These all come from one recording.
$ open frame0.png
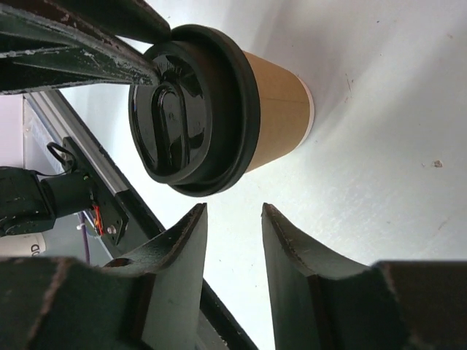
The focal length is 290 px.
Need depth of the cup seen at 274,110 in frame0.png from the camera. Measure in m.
0.143 m
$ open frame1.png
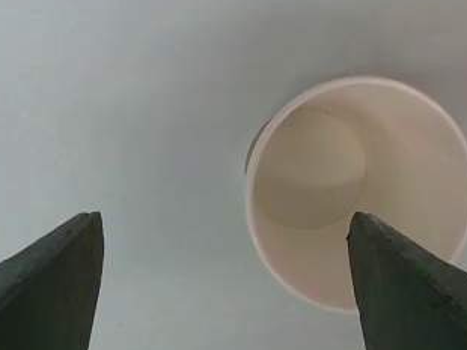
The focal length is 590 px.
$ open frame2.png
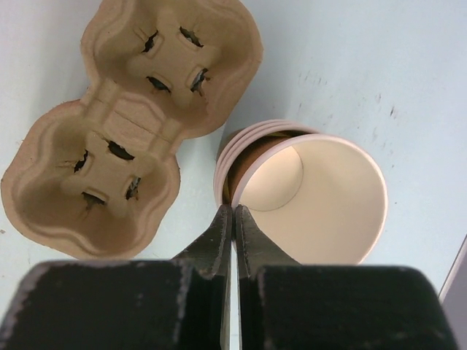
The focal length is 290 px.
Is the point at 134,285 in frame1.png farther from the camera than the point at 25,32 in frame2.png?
Yes
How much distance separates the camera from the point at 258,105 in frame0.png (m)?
0.126 m
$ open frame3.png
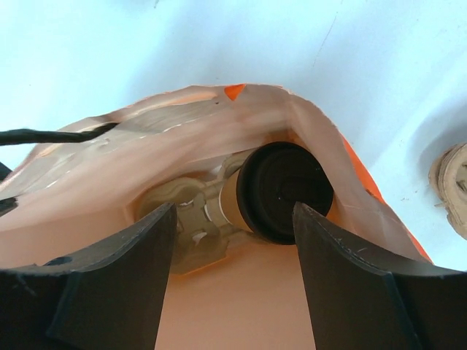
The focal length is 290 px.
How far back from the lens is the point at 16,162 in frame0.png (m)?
0.691 m
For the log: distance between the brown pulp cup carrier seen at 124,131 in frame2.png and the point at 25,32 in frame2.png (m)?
0.135 m
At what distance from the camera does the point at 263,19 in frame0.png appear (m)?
0.210 m
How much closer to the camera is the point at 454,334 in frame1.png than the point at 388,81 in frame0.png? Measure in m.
0.085 m
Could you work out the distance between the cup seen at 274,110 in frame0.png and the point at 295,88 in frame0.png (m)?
0.042 m
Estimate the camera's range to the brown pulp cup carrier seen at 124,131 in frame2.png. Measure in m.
0.192 m
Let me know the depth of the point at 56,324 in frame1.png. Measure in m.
0.110 m
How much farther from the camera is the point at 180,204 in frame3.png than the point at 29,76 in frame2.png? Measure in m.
0.126 m
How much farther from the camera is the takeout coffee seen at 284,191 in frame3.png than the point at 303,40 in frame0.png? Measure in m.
0.038 m
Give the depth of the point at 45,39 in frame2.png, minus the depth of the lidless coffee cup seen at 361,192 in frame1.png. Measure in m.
-0.076 m
